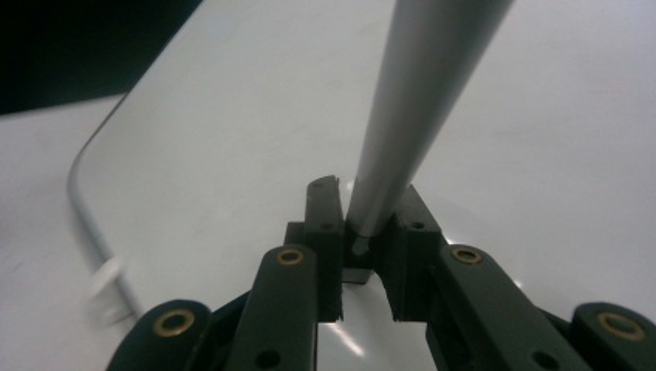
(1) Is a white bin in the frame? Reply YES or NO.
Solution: NO.
